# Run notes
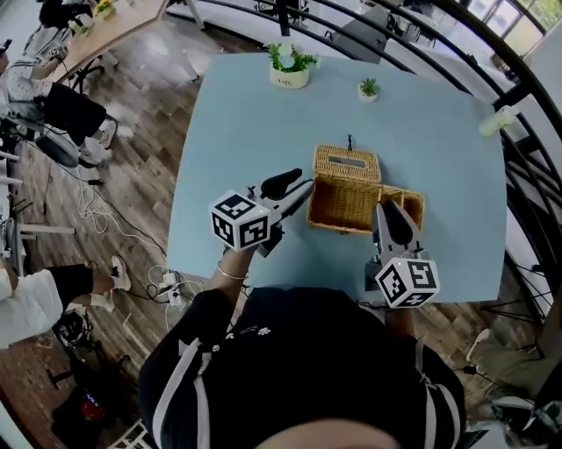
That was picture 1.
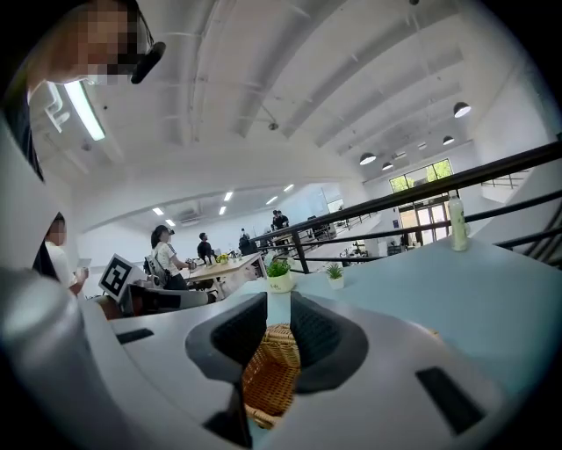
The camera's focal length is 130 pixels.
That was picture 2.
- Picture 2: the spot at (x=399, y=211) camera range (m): 5.29
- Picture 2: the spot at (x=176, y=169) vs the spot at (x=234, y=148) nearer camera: spot at (x=176, y=169)
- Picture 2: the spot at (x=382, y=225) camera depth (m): 5.91
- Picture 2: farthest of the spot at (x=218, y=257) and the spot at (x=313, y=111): spot at (x=313, y=111)
